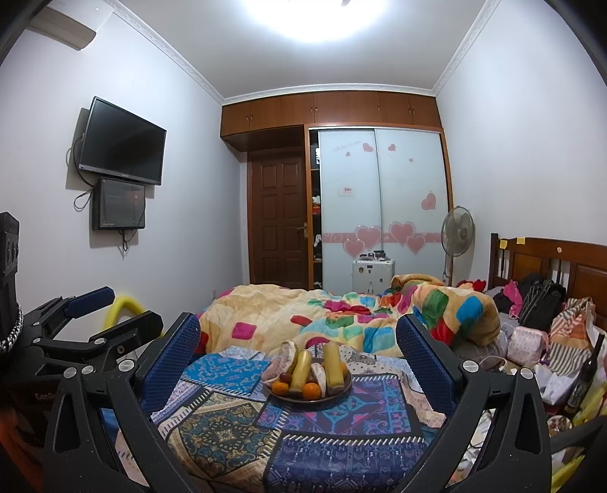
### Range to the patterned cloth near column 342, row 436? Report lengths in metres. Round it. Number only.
0.3

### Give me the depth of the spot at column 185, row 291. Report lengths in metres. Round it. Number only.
1.9

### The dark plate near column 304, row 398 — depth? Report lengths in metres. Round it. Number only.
0.4

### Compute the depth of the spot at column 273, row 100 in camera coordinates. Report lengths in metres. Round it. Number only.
2.3

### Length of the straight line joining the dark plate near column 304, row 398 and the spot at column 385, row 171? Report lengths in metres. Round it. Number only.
2.3

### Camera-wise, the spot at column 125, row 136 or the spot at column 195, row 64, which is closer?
spot at column 125, row 136

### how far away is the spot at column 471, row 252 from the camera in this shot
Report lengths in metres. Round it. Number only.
1.7

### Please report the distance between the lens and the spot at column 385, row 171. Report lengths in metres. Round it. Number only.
2.2

